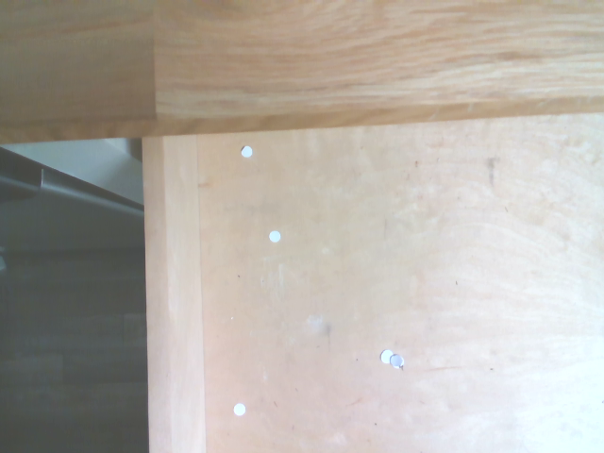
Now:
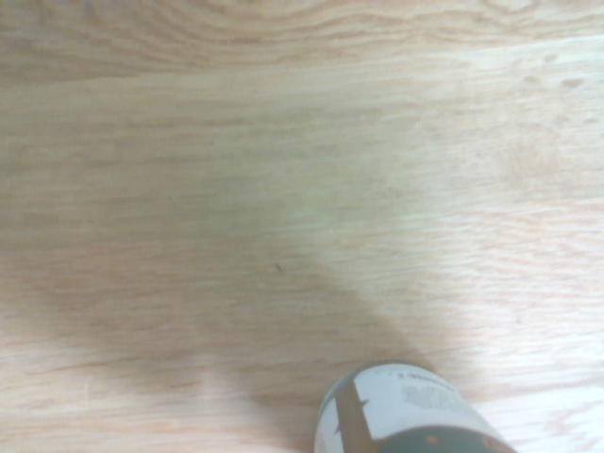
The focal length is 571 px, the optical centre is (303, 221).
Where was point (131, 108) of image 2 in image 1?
out of view
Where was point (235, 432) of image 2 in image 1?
out of view
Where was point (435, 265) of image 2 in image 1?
out of view
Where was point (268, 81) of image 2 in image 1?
out of view
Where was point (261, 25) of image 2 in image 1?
out of view
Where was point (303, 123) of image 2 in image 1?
out of view
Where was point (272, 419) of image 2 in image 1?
out of view
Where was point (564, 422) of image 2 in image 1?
out of view
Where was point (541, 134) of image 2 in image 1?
out of view
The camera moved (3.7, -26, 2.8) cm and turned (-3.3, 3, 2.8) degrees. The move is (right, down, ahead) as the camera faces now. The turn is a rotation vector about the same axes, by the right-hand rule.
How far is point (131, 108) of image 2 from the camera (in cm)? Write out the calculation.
In image 1: out of view, so can't triangulate
Estimated depth ≈ 17.8 cm
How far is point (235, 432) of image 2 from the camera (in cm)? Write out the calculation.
In image 1: out of view, so can't triangulate
Estimated depth ≈ 17.7 cm
